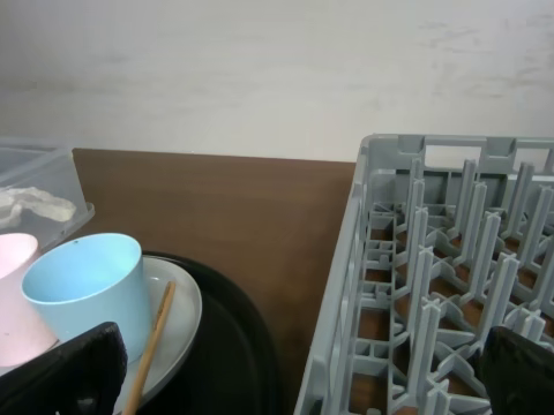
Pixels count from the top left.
Query: How far away does the point at [360, 370] sit from the point where this was shot?
Result: 26.9 centimetres.
Query: The point at [417, 46] — depth?
Result: 50.9 centimetres.
Query: Along the camera's viewing axis, how much farther is the point at [397, 324] than the point at [316, 367]?
Result: 12.1 centimetres.
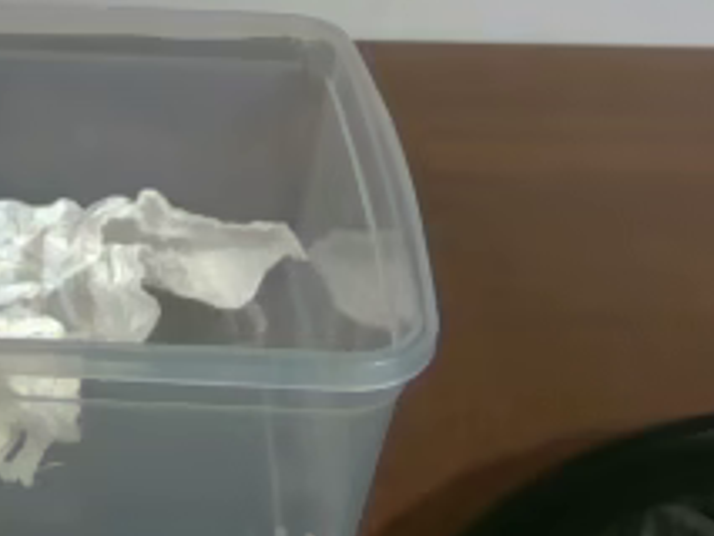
Query: How far away does the point at [98, 226] sit from the point where this was shot?
Result: 36.0 centimetres.
Query: The point at [470, 447] — depth?
Result: 36.8 centimetres.
Query: Along the camera's viewing axis, how much farther is the point at [682, 195] than the point at [564, 463]?
Result: 18.2 centimetres.
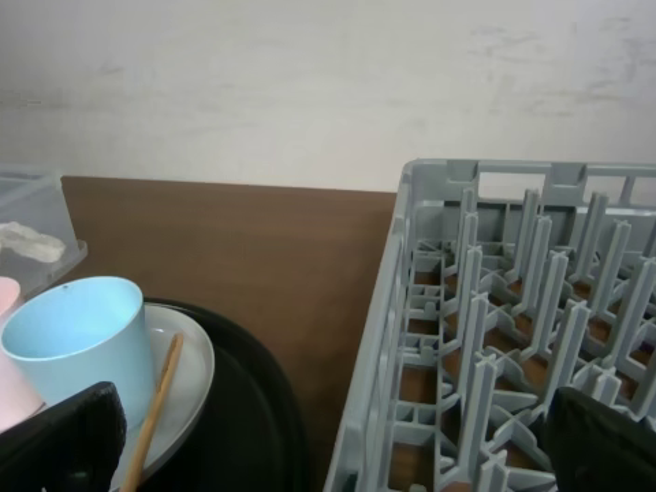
Query: How far away does the point at [265, 405] sit from the point where this was shot?
Result: 29.7 centimetres.
Query: The point at [88, 243] — depth?
Result: 54.6 centimetres.
Query: Along the camera's viewing axis, how much farther is the point at [479, 202] than the point at [510, 432]?
Result: 18.5 centimetres.
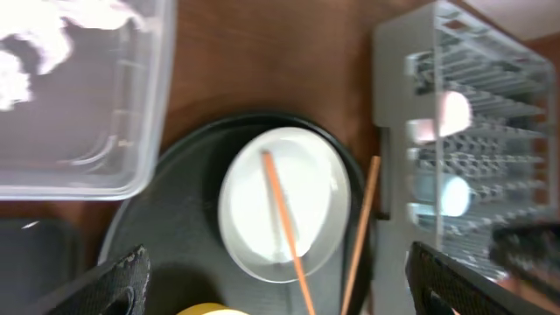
Query: How far away does the point at [30, 185] sit from the point where this was shot?
Result: 22.9 centimetres.
Query: The point at [547, 129] — depth?
Result: 63.7 centimetres.
Query: Along the camera's viewing axis, how much farther is the point at [369, 237] than the point at [278, 37]?
Result: 6.0 centimetres.
